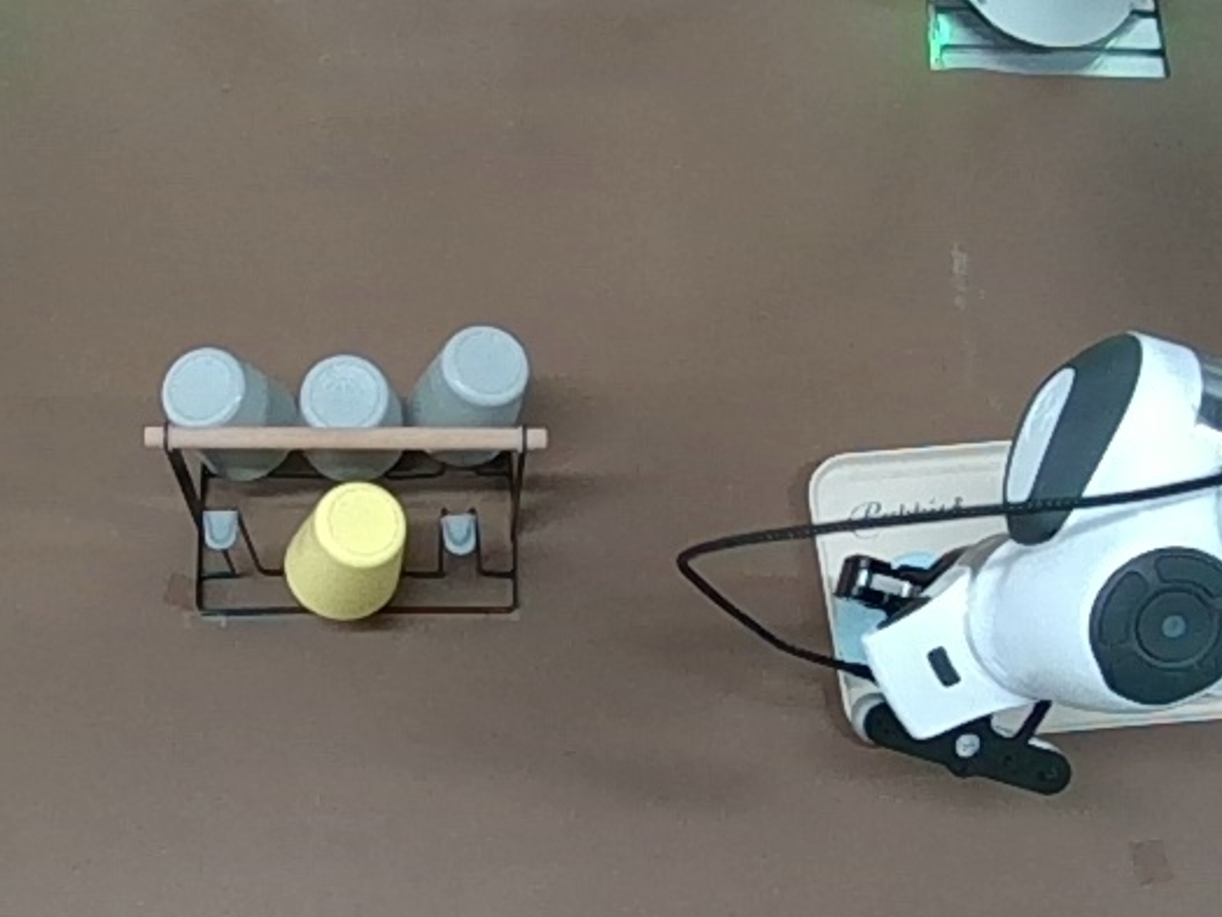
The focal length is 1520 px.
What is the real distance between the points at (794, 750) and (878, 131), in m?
0.521
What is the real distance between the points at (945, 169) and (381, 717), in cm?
63.4
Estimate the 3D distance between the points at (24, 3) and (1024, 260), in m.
0.846
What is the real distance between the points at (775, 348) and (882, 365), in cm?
8.2
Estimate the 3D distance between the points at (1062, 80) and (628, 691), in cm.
64.2
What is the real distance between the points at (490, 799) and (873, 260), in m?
0.525
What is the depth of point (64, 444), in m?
1.149
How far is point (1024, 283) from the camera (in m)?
1.185
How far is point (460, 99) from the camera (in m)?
1.234
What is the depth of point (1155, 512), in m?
0.660
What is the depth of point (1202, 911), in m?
1.034
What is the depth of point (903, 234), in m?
1.206
